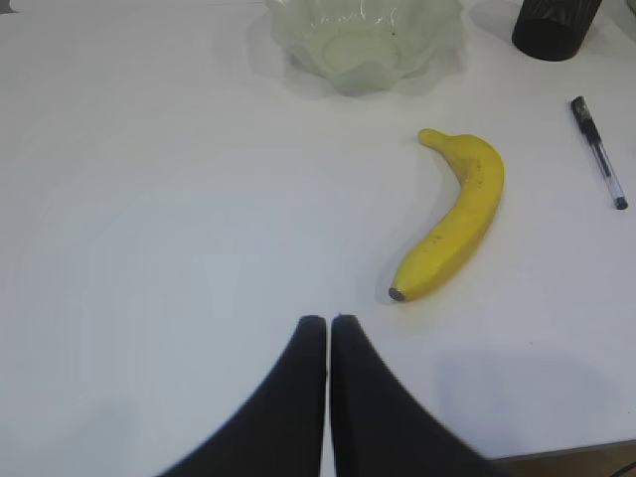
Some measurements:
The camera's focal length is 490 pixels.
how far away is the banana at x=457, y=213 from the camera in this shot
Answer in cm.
38.8 centimetres
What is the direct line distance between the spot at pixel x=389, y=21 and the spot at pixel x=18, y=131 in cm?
42.5 centimetres
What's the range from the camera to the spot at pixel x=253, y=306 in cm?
37.4 centimetres
